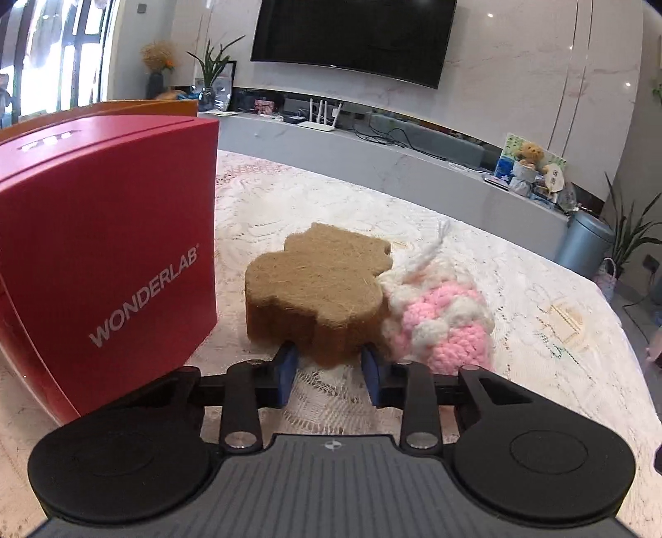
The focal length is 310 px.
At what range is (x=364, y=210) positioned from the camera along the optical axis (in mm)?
359

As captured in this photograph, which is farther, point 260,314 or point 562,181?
point 562,181

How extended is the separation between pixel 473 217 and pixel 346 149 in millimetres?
713

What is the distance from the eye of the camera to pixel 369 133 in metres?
1.584

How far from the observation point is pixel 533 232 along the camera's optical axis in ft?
4.119

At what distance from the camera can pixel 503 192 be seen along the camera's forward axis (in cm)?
124.4

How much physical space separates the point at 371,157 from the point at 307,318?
144.3 cm

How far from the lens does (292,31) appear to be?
4.387ft

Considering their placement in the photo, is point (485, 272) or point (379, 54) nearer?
point (485, 272)

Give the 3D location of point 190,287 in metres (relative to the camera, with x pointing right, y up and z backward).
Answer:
(-0.067, -0.005, -0.136)

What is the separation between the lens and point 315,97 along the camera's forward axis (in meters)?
1.592

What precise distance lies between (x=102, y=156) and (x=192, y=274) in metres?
0.077

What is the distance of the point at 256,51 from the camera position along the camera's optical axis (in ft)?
4.819

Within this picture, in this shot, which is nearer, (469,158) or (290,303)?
(290,303)

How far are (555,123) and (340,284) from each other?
67.64 inches

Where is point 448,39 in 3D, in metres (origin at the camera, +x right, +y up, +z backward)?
(0.566, 1.151, -1.088)

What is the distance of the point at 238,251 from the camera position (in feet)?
0.796
